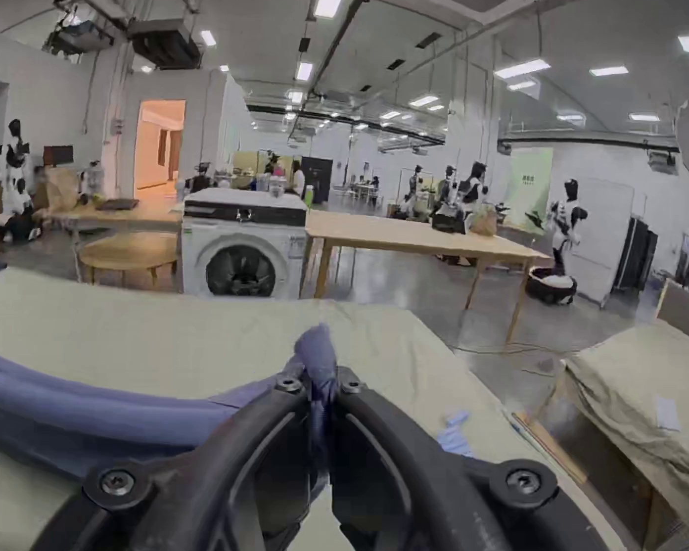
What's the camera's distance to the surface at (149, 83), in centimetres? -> 403.6
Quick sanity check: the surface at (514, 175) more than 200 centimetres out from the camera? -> yes
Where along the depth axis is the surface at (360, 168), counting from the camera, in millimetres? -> 7419
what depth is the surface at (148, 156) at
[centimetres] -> 503.1
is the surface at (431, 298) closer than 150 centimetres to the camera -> no
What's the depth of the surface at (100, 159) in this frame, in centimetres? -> 378.1
